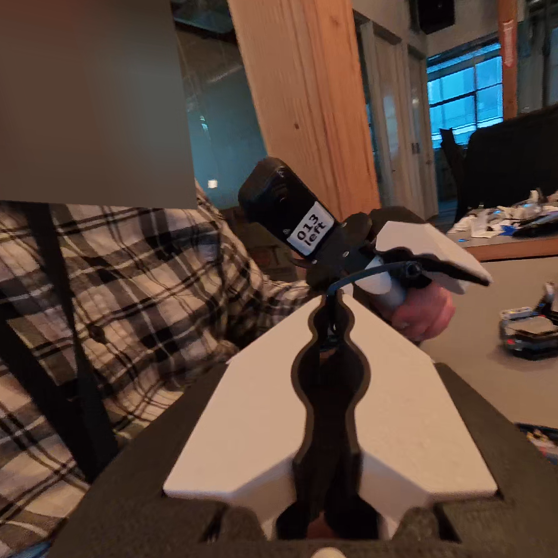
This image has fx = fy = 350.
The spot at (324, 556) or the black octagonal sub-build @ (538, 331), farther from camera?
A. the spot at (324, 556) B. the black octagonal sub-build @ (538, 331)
B
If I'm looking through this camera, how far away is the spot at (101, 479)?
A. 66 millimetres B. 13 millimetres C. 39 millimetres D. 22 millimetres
A
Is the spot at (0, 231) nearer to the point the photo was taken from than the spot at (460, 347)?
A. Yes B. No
A
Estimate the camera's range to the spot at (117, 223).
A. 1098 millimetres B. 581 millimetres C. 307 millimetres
C
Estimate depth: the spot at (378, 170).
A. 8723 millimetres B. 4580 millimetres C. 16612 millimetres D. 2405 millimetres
B
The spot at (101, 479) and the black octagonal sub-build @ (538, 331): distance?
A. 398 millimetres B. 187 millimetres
A
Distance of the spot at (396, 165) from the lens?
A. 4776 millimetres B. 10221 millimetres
A
